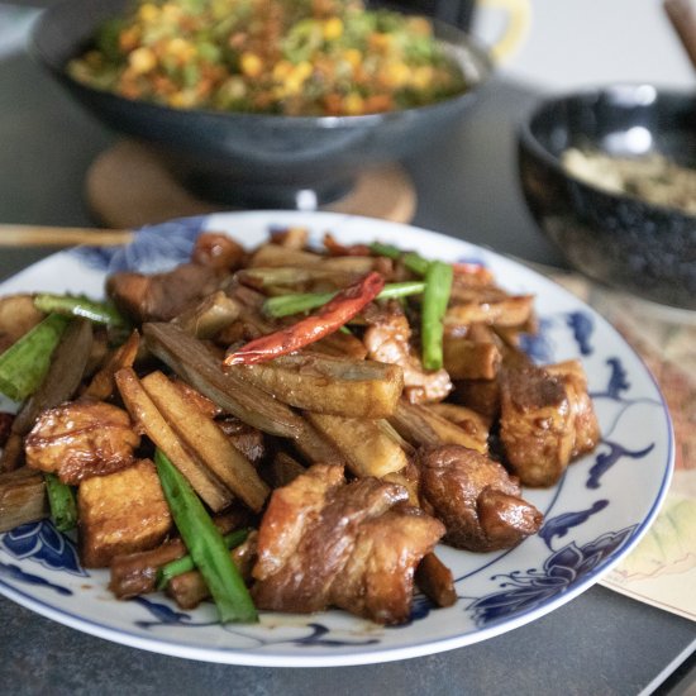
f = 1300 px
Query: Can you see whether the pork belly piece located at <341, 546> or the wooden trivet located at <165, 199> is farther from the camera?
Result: wooden trivet
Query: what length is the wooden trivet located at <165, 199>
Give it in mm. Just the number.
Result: 175
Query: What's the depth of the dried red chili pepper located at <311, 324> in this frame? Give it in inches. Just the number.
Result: 18.2
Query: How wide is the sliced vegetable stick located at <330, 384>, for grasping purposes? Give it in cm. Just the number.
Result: 1.9
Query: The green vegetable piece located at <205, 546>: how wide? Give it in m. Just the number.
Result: 0.011
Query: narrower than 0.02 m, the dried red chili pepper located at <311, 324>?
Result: yep
